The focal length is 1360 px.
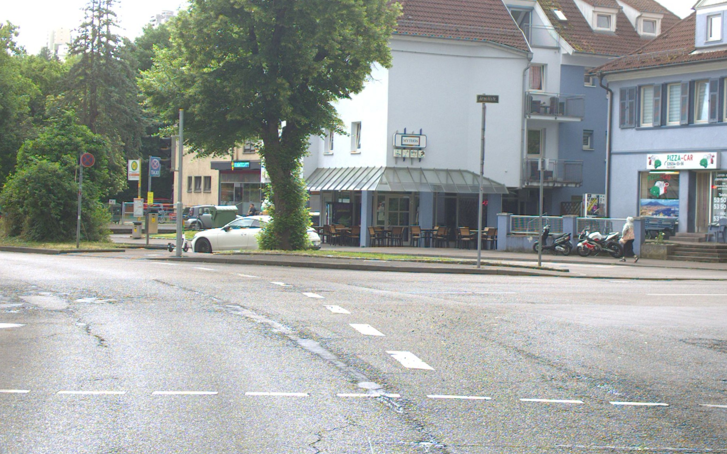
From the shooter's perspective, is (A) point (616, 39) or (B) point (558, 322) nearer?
(B) point (558, 322)

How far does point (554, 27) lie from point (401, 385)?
171ft

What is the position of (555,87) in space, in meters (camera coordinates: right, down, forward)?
(8.55, -6.19, 60.36)

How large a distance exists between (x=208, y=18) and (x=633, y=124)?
78.3 ft

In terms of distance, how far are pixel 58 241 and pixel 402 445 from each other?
118 feet

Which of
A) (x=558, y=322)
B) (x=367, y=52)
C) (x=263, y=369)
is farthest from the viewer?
(x=367, y=52)

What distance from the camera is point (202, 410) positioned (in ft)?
31.8

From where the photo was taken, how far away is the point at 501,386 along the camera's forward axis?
37.4 ft

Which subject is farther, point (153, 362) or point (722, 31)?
point (722, 31)

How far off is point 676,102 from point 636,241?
8.28 meters

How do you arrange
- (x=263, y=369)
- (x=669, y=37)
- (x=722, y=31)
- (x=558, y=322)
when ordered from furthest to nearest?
1. (x=669, y=37)
2. (x=722, y=31)
3. (x=558, y=322)
4. (x=263, y=369)

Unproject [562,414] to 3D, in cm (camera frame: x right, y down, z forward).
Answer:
(146, 137, 996)

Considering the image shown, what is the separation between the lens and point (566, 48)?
60.2 metres

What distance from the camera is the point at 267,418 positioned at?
9393 millimetres

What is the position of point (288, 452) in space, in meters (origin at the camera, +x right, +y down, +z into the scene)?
(-0.45, 1.34, 8.13)

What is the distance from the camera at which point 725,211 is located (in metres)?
49.5

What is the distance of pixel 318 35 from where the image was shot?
36.8 metres

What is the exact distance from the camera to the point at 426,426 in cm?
919

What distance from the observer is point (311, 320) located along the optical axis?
56.0ft

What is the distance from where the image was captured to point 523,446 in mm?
8535

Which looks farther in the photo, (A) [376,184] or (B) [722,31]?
(A) [376,184]

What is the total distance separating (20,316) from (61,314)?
0.60 metres

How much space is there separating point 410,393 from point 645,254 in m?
36.4
